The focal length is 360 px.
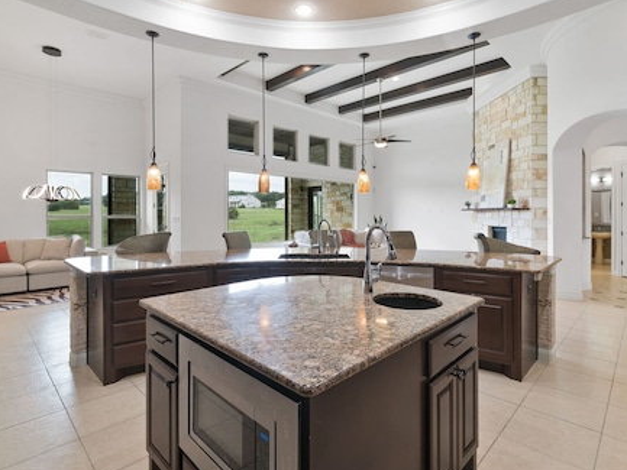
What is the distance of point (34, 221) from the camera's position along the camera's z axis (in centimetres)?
661

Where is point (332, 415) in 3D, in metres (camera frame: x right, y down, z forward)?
(0.06, 0.52, 1.10)

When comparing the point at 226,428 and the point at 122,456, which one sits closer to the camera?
the point at 226,428

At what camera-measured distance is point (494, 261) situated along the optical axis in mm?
3227

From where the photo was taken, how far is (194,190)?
6.46 metres

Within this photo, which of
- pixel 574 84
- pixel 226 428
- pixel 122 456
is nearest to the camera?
pixel 226 428

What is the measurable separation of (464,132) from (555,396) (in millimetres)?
6802

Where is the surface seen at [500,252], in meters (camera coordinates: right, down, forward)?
(2.04, 0.17, 3.93)

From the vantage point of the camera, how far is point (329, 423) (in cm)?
110

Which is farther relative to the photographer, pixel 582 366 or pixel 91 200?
pixel 91 200

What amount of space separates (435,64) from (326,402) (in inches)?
228

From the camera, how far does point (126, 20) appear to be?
118 inches

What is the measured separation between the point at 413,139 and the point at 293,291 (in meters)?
8.20

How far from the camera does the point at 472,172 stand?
3.76m

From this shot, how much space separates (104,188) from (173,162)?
1.97 metres

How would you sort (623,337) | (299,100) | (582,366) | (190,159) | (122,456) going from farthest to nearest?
(299,100) → (190,159) → (623,337) → (582,366) → (122,456)

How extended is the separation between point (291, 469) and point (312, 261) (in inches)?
99.1

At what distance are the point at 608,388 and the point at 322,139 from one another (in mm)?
7294

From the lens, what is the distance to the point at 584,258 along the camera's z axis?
5559 mm

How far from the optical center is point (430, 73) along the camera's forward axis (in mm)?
6090

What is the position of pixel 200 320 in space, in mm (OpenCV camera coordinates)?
(-464, 343, 1527)

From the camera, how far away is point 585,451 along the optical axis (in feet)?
6.84

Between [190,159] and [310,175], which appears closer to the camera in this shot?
[190,159]
